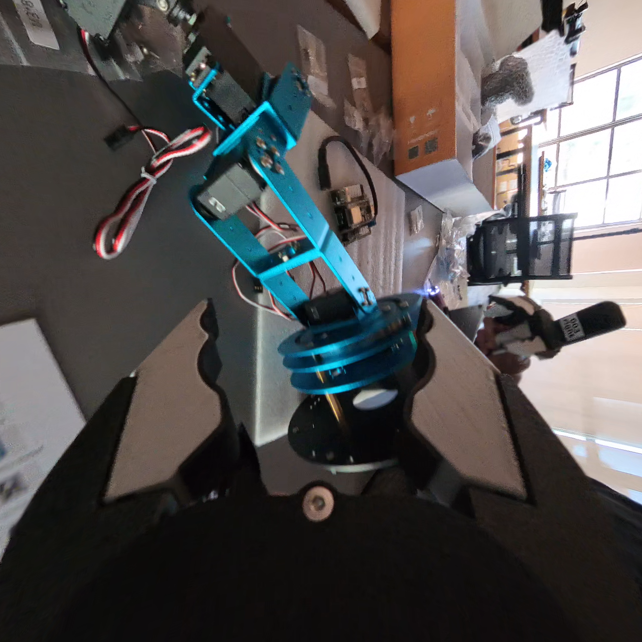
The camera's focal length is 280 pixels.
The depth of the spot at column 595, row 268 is 4794mm.
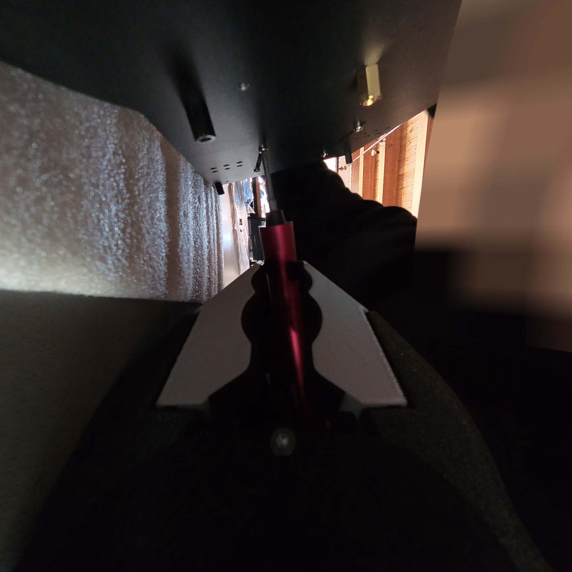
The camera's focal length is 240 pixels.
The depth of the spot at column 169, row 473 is 47mm.
